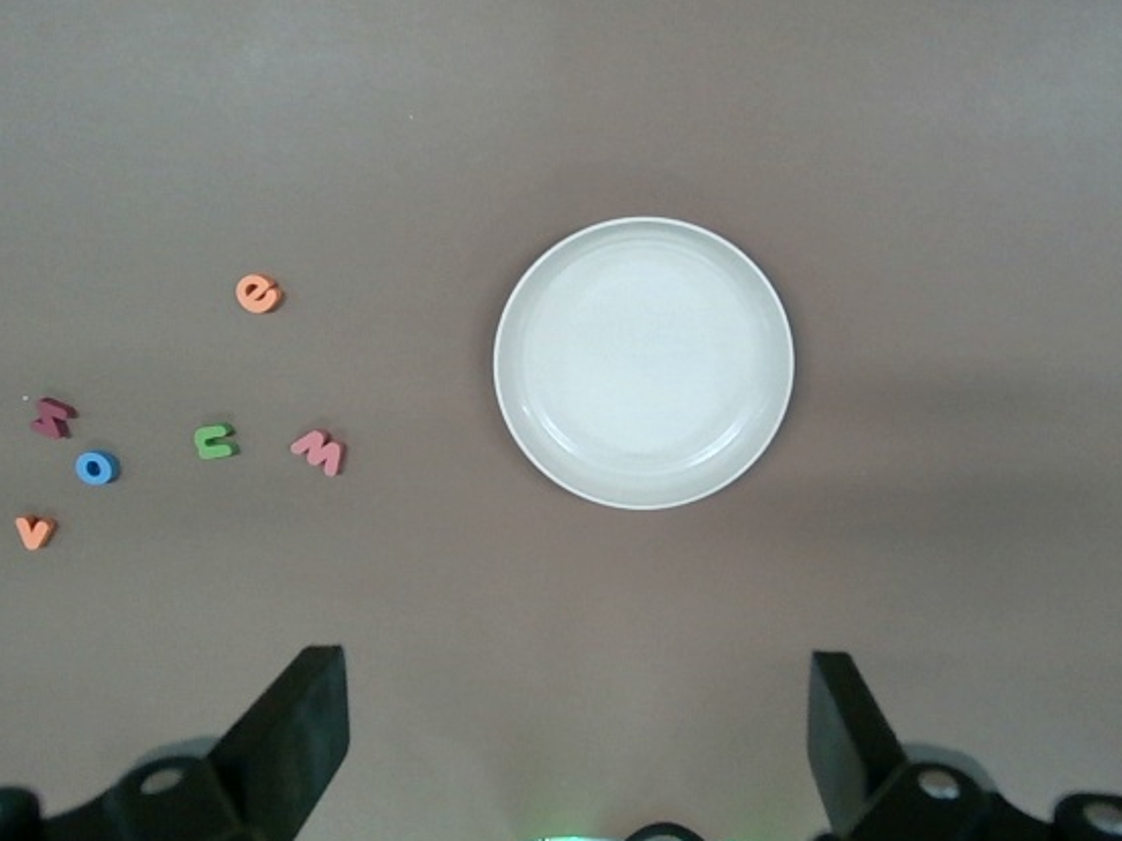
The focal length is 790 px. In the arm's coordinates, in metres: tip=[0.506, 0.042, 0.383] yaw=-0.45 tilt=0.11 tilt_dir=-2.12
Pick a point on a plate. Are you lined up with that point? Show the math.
Plate: pixel (643, 360)
Spot straight below the gripper: (621, 346)
Gap right in the image: about 0.015 m
Gap up in the image: about -0.010 m
Image right, in the arm's axes = (cos(yaw), sin(yaw)) = (cos(-0.45), sin(-0.45)) = (0.900, -0.435)
Image up, in the arm's axes = (-sin(yaw), cos(yaw)) = (0.435, 0.900)
Move = gap right * image right + gap up * image up = 0.015 * (0.900, -0.435) + (-0.010) * (0.435, 0.900) = (0.009, -0.016) m
Target = tip + move = (0.506, 0.042) + (0.009, -0.016) = (0.515, 0.026) m
Distance to move = sqrt(0.009^2 + (-0.016)^2) = 0.018 m
Lined up (within 0.02 m)? 0.018 < 0.02, so yes
